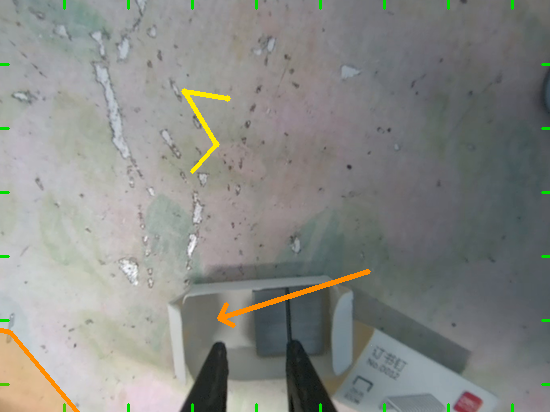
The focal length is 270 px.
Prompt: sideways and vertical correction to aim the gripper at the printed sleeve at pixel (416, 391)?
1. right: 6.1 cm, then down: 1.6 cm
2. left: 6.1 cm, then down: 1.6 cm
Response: 1

